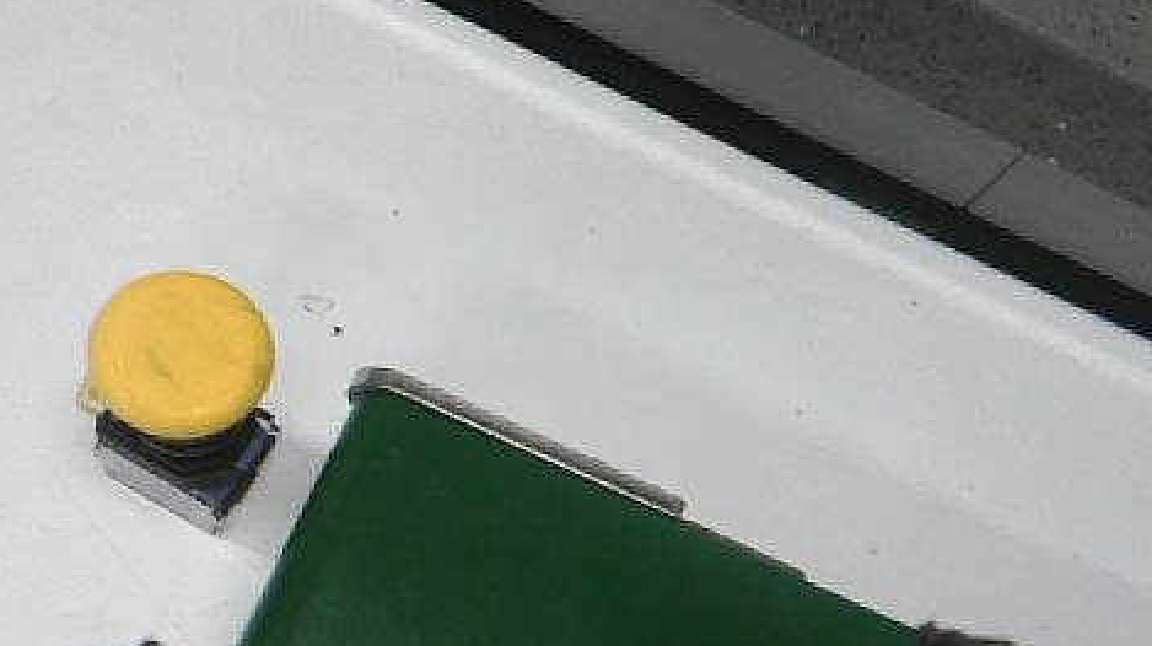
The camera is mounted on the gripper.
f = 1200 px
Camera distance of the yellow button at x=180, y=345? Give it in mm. 257 mm.
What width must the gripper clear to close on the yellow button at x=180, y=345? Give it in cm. 3.7 cm.
